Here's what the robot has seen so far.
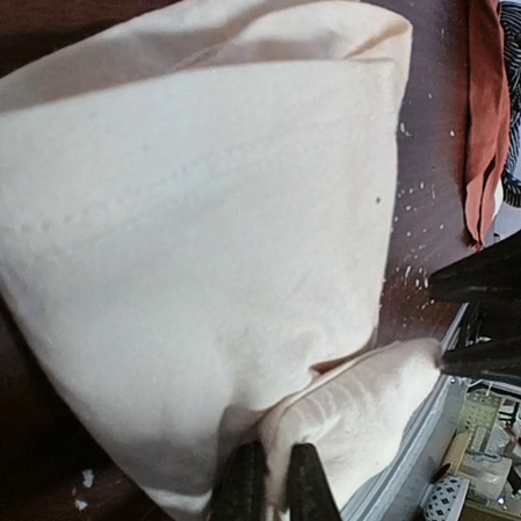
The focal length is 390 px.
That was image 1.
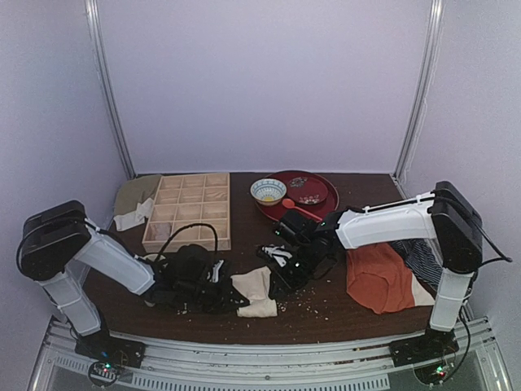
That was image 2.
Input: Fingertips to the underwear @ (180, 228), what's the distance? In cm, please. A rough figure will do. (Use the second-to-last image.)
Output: 7 centimeters
